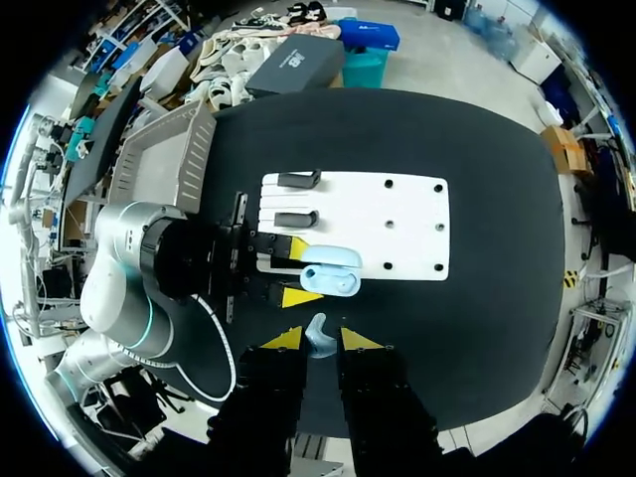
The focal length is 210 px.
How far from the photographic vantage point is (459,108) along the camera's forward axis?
0.907 ft

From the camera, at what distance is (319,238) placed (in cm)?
30.7

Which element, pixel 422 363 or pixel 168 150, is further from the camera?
pixel 168 150

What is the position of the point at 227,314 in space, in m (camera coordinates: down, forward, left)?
(0.069, 0.197, 0.100)

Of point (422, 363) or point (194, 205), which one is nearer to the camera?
point (422, 363)

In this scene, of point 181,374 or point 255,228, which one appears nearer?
point 255,228

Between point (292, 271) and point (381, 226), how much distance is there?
0.149 m

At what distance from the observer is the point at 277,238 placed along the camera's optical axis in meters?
0.184

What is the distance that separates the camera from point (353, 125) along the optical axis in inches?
12.21

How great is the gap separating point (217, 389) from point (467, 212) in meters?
0.605

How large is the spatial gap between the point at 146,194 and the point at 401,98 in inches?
24.93

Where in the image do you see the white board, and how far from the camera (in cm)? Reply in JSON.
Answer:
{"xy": [397, 214], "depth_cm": 29.0}

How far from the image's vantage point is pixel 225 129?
352 mm

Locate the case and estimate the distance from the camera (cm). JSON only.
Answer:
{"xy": [331, 270], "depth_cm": 16.9}

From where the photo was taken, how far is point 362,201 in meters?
0.298

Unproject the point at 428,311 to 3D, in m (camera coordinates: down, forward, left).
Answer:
(0.097, 0.287, -0.166)

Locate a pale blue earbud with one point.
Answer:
[318,336]

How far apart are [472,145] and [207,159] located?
51.6 cm

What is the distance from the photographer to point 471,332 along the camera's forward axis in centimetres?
27.3

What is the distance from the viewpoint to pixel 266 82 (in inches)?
18.63
